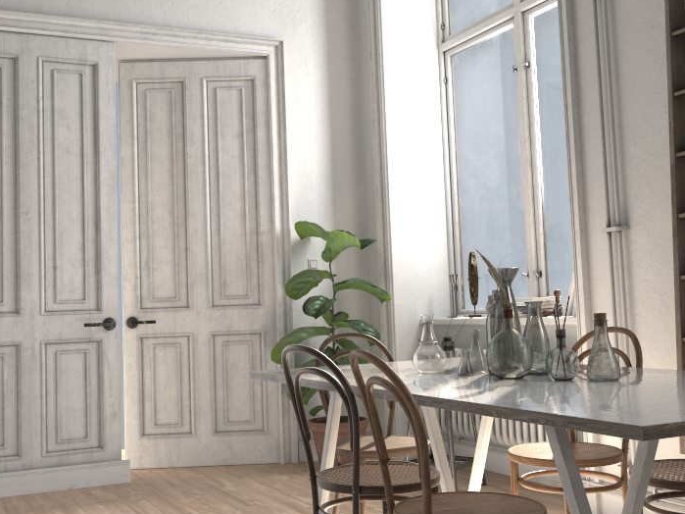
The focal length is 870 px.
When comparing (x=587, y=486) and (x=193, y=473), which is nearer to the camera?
(x=587, y=486)

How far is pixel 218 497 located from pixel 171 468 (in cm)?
107

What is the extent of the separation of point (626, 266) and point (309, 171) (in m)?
2.67

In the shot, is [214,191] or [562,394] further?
[214,191]

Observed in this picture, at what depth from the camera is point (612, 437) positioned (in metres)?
4.17

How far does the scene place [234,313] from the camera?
595cm

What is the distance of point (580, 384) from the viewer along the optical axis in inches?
106

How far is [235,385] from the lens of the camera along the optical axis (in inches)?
234

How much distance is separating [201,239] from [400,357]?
5.20 feet

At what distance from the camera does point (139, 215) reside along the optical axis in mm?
5963

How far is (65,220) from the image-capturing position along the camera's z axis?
17.7 ft

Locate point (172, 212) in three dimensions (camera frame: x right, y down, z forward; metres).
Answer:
(-1.18, -0.31, 5.99)

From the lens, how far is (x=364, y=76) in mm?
6311

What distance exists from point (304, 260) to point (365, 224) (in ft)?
1.82

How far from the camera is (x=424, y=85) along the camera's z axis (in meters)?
6.21

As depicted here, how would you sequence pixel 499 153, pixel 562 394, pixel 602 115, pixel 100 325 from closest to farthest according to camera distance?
1. pixel 562 394
2. pixel 602 115
3. pixel 100 325
4. pixel 499 153

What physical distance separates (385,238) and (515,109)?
1241 mm

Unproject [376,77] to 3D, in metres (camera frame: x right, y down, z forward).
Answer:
(0.24, -1.27, 6.12)

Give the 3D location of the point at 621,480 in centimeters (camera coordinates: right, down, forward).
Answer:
(107, 86, 341)

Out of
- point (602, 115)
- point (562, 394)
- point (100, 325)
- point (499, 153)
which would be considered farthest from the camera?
point (499, 153)

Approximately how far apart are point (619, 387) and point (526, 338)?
21.8 inches

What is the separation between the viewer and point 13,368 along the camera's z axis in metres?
5.20

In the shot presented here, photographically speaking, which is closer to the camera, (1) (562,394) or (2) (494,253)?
(1) (562,394)
